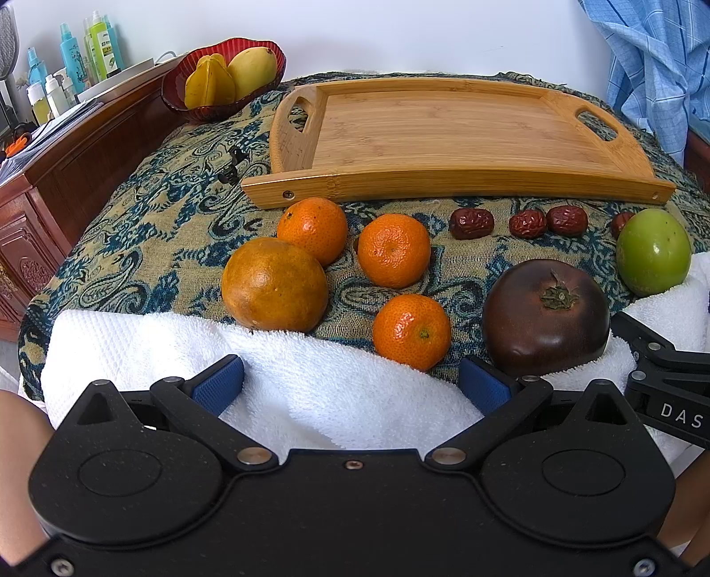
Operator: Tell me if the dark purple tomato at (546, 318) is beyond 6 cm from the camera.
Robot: yes
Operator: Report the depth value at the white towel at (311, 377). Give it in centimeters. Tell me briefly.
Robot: 12.8 cm.
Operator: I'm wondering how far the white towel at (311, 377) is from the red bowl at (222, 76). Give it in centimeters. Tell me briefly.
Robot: About 44.5 cm, straight-line.
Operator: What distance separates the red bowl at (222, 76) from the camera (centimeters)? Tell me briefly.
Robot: Approximately 37.8 cm.
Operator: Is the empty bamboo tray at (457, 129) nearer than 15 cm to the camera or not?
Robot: no
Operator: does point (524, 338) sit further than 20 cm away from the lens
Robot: no
